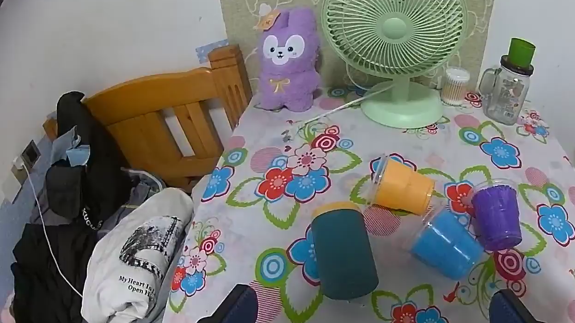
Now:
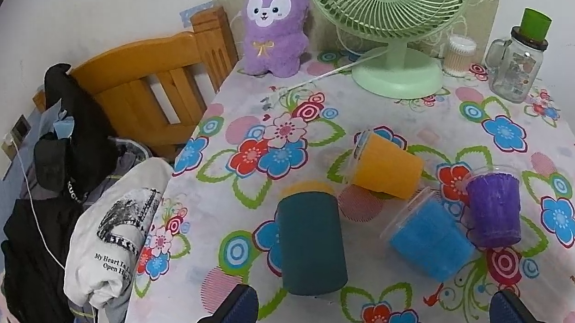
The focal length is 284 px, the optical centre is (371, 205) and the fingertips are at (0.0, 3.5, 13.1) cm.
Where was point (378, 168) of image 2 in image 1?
[396, 188]
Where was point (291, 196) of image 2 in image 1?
[324, 214]
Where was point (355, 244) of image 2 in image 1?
[380, 254]
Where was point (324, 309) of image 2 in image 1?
[357, 311]
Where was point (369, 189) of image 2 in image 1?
[388, 207]
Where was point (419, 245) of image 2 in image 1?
[437, 252]
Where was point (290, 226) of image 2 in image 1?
[324, 241]
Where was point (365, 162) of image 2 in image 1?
[384, 183]
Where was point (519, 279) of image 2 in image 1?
[524, 275]
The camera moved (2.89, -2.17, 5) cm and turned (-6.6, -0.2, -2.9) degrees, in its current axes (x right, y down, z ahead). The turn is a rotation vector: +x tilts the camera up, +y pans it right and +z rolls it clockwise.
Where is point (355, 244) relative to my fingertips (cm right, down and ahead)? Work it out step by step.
Same point in image 1: (380, 254)
Lens distortion: small
Without the rotation = (380, 254) rotated by (6.6, 0.2, 2.9) degrees = (379, 221)
Parallax in x = 379 - 355 = 24 px
Pixels from centre = 379 - 371 = 8 px
Depth = (focal length * move right - pixels from centre * move ahead) / parallax = (284 * 2.89 - 8 * 5) / 24 = (820.76 - 40) / 24 = 780.76 / 24 = 32.5 cm
Right of the camera = (x - centre x) * depth / focal length = (355 - 371) * 32.5 / 284 = -1.8 cm
Down from the camera = (y - centre y) * depth / focal length = (244 - 205) * 32.5 / 284 = 4.5 cm
Offset = (right, down, depth) - fingertips = (-1.8, 4.5, 32.5) - (0.0, 3.5, 13.1) = (-1.8, 1.0, 19.4) cm
Is that point where the fingertips would close? no
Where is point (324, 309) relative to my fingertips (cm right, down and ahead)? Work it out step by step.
Same point in image 1: (357, 311)
Lens distortion: small
Without the rotation = (357, 311) rotated by (6.6, 0.2, 2.9) degrees = (354, 274)
Parallax in y = 274 - 309 = -35 px
Pixels from centre = 274 - 205 = 69 px
Depth = (focal length * move down - pixels from centre * move ahead) / parallax = (284 * (-2.17) - 69 * 5) / (-35) = (-616.28 - 345) / (-35) = -961.28 / (-35) = 27.5 cm
Right of the camera ~ -4.9 cm
Down from the camera ~ 10.7 cm
Offset = (right, down, depth) - fingertips = (-4.9, 10.7, 27.5) - (0.0, 3.5, 13.1) = (-4.9, 7.2, 14.4) cm
Is that point where the fingertips would close? no
